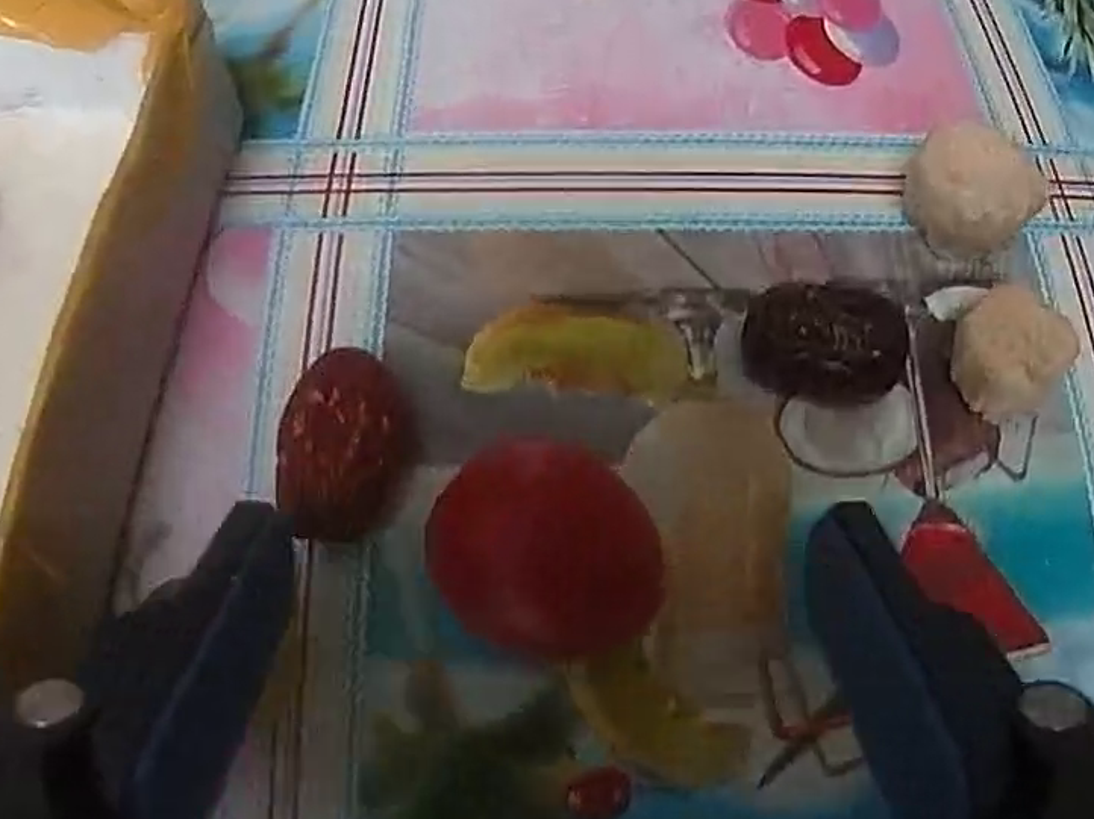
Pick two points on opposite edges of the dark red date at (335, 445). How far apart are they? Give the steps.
Actual size ~ 2.1 cm
Opposite edges: (281, 418), (404, 479)
Apparent size = sqrt((404 - 281)**2 + (479 - 418)**2) = 137 px
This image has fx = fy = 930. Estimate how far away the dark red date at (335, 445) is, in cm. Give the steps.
Depth = focal length * actual size / apparent size = 930 * 2.1 / 137 = 14.3 cm
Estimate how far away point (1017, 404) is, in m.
0.14
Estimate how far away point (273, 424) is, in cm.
14.8
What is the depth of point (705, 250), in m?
0.17
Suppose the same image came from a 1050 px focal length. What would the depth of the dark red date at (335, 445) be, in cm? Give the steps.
Depth = focal length * actual size / apparent size = 1050 * 2.1 / 137 = 16.1 cm
